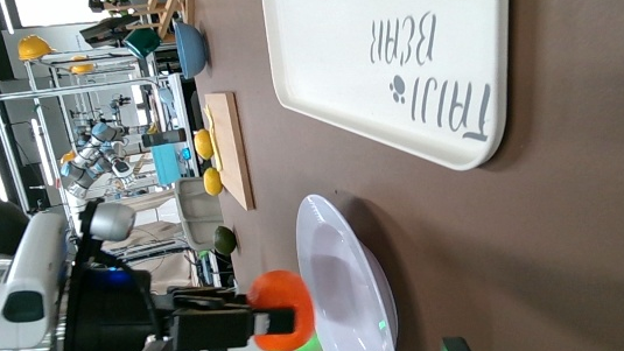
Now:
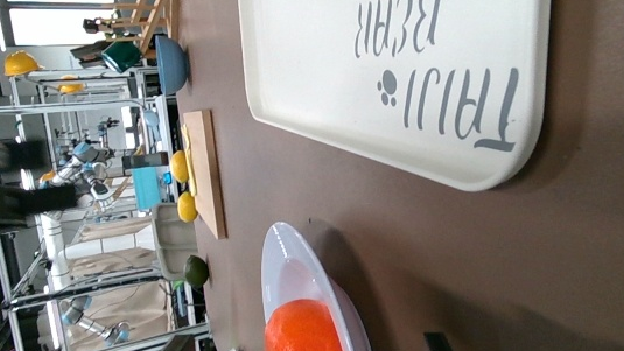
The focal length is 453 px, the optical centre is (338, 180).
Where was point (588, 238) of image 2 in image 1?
[537, 201]
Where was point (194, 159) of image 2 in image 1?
[218, 137]
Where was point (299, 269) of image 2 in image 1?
[330, 233]
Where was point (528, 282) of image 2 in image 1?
[502, 233]
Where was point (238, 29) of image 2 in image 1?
[260, 23]
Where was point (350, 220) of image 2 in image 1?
[371, 191]
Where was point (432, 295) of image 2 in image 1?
[437, 247]
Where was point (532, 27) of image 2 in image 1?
[496, 59]
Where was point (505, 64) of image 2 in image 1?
[481, 80]
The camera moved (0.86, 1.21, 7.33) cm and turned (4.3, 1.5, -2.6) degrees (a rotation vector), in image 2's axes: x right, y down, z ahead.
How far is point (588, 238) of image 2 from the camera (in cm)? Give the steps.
Same point in image 1: (537, 201)
Lens distortion: small
Corrected for the turn = (537, 201) rotated by (-4.3, -1.5, 2.6) degrees = (522, 244)
Disparity in x = 522 − 588 = -66 px
Pixels from centre = 522 − 338 = 184 px
Depth = (focal length × move right − pixels from centre × move ahead) / disparity = (453 × 0.86 − 184 × 7.33) / (-66) = (389.58 − 1348.72) / (-66) = -959.14 / (-66) = 14.5 cm
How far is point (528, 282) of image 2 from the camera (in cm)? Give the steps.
Same point in image 1: (502, 233)
Lens distortion: small
Corrected for the turn = (502, 233) rotated by (-4.3, -1.5, 2.6) degrees = (487, 274)
Disparity in x = 487 − 528 = -41 px
Pixels from centre = 487 − 338 = 149 px
Depth = (focal length × move right − pixels from centre × move ahead) / disparity = (453 × 0.86 − 149 × 7.33) / (-41) = (389.58 − 1092.17) / (-41) = -702.59 / (-41) = 17.1 cm
